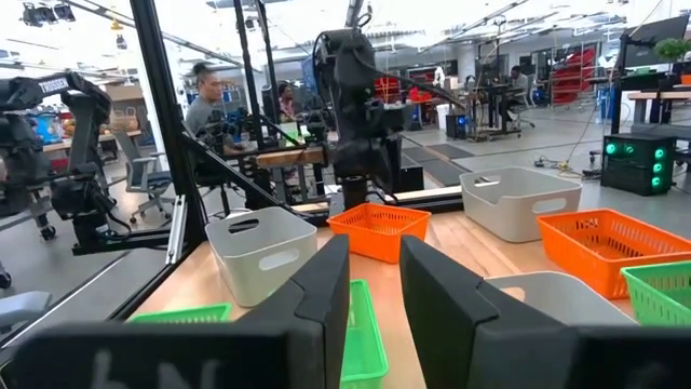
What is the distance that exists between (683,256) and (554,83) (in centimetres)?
553.8

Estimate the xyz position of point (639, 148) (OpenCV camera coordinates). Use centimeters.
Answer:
(231.7, -35.2, 271.3)

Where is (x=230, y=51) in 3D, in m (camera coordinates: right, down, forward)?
(-1.455, -1.802, 4.408)

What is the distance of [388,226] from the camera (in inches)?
26.69

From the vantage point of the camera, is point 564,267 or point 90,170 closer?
point 564,267

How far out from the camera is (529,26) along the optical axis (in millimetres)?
4888

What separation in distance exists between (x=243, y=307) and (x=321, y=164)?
160.2 centimetres

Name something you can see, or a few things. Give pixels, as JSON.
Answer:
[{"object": "person", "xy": [211, 103]}]

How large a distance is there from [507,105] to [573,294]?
519.2 cm

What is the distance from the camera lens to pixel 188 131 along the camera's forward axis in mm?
726

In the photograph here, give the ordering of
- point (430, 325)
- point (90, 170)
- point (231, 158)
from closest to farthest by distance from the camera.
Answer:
1. point (430, 325)
2. point (90, 170)
3. point (231, 158)

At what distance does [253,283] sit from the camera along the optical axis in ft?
1.55

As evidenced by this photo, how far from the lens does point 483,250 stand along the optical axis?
569 millimetres

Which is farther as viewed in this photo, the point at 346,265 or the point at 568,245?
the point at 568,245

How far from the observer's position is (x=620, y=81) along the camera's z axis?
128.82 inches

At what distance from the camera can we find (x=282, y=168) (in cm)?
207.2

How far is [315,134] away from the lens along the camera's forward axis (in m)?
2.19

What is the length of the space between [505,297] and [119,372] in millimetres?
63
